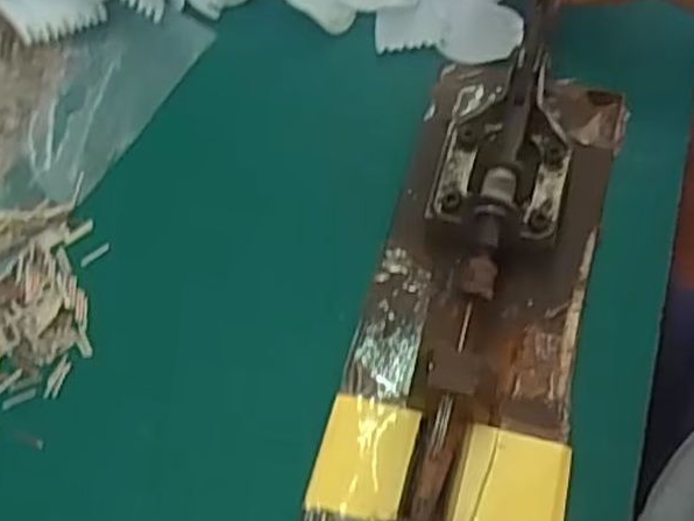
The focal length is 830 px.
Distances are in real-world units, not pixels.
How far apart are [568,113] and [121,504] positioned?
0.286 meters

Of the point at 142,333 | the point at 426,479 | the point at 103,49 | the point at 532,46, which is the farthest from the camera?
the point at 103,49

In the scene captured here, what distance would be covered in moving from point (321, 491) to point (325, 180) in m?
0.160

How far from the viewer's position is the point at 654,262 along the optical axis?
1.279 feet

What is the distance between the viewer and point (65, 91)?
44.6 cm

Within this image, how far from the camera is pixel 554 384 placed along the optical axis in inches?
14.43

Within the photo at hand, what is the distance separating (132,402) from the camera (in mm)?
397

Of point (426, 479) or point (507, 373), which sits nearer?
point (426, 479)

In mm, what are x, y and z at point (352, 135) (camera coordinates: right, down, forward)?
(3, -64, 437)

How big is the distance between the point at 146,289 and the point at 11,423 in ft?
0.280

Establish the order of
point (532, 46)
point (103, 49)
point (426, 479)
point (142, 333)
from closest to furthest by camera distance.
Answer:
1. point (426, 479)
2. point (532, 46)
3. point (142, 333)
4. point (103, 49)

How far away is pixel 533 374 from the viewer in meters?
0.370

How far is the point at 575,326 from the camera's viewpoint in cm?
37.6

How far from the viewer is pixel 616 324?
381 mm

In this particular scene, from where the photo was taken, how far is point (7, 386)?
399 mm

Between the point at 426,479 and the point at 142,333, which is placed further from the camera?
the point at 142,333

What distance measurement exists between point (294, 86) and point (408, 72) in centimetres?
6.0

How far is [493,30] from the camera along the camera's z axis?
446 mm

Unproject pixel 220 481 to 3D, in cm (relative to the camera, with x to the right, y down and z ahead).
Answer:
(-5.9, 10.4, 39.2)

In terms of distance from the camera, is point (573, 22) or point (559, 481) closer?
point (559, 481)

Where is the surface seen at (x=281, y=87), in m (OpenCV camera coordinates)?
(-0.034, -0.089, 0.444)

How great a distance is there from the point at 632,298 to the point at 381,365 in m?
0.123

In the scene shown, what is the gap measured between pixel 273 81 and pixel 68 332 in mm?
163
